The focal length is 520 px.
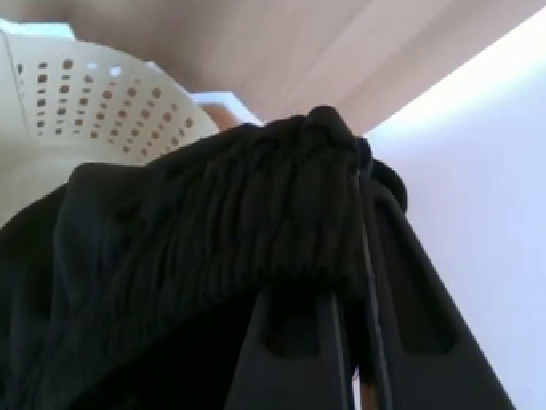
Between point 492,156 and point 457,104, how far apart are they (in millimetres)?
159

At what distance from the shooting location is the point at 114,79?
0.85 metres

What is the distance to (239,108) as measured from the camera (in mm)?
1225

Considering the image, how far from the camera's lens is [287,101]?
1164 mm

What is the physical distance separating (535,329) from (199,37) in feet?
2.54

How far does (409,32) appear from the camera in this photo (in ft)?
3.01

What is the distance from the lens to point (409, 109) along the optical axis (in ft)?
3.56

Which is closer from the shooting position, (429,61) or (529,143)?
(529,143)

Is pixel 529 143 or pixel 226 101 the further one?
pixel 226 101

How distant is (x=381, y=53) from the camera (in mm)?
974

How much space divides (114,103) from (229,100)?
35.7 cm

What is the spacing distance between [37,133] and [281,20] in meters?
0.48

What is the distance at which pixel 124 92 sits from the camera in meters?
0.87

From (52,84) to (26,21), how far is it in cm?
31.6

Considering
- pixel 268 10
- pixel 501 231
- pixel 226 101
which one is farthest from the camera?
pixel 226 101

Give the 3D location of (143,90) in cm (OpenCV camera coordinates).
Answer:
(-20.8, -18.5, 86.0)

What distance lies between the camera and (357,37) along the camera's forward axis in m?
0.95

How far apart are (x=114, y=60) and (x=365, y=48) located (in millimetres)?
451

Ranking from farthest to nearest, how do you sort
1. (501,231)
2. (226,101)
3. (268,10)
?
(226,101)
(268,10)
(501,231)

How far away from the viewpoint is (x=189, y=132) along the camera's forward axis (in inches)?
34.50

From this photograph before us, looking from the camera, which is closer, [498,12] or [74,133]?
[498,12]

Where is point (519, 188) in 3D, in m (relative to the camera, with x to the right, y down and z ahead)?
(0.370, -0.025, 0.758)

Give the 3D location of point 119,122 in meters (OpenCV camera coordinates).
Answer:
(-0.271, -0.146, 0.944)
